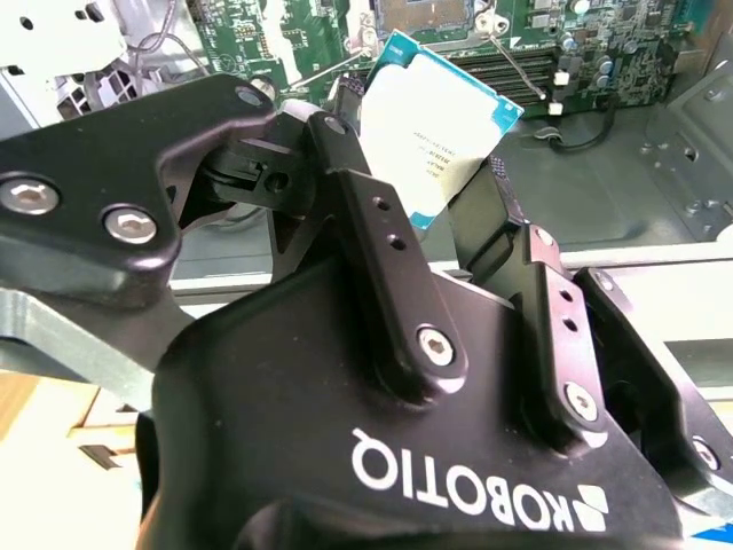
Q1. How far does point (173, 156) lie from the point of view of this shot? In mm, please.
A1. ~75 mm

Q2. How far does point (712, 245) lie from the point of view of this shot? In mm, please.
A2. ~206 mm

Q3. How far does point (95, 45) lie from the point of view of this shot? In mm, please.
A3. ~216 mm

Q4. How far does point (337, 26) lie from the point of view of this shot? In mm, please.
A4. ~282 mm

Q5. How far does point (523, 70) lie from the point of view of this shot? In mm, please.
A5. ~295 mm

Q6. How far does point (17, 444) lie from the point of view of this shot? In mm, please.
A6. ~958 mm

